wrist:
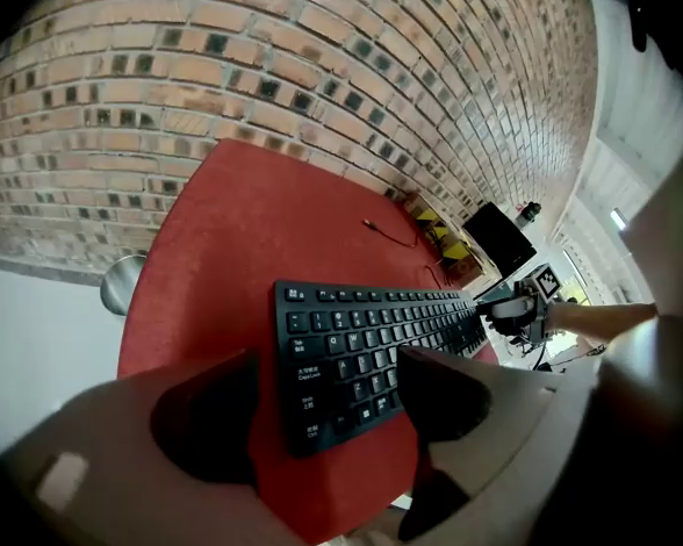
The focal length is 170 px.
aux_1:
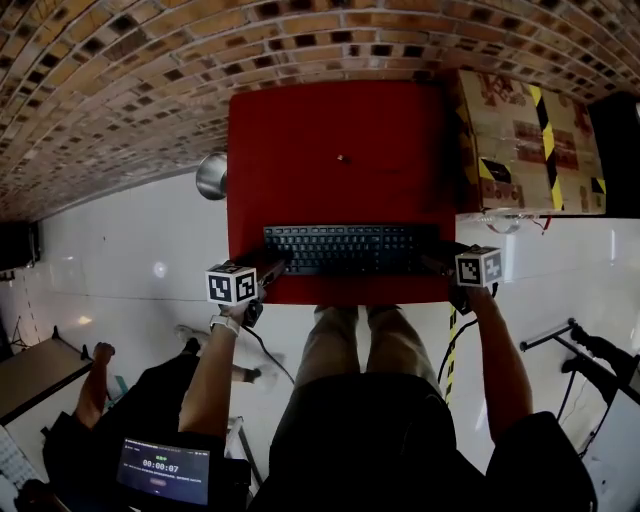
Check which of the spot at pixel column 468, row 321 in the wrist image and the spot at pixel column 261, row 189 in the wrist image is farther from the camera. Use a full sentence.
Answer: Of the pair the spot at pixel column 468, row 321 in the wrist image and the spot at pixel column 261, row 189 in the wrist image, the one farther out is the spot at pixel column 468, row 321 in the wrist image.
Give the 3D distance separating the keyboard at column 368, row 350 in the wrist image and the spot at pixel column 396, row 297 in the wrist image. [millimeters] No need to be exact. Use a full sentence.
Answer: The actual distance between the keyboard at column 368, row 350 in the wrist image and the spot at pixel column 396, row 297 in the wrist image is close to 78 mm.
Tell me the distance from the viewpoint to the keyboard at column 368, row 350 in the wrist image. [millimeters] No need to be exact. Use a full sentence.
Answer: Seen from the camera, the keyboard at column 368, row 350 in the wrist image lies at a depth of 147 mm.
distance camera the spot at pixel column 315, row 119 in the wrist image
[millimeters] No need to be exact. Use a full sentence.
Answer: The range from the camera to the spot at pixel column 315, row 119 in the wrist image is 327 mm.
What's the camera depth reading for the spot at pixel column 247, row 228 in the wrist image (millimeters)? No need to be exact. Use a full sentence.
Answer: The camera sees the spot at pixel column 247, row 228 in the wrist image at a depth of 181 mm.
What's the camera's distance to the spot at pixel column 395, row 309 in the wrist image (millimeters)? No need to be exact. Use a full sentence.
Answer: Relative to the camera, the spot at pixel column 395, row 309 in the wrist image sits at a depth of 191 mm.
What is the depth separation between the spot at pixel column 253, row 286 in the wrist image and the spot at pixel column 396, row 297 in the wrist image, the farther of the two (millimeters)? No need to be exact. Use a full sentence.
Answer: Subtracting the depth of the spot at pixel column 253, row 286 in the wrist image from that of the spot at pixel column 396, row 297 in the wrist image gives 55 mm.
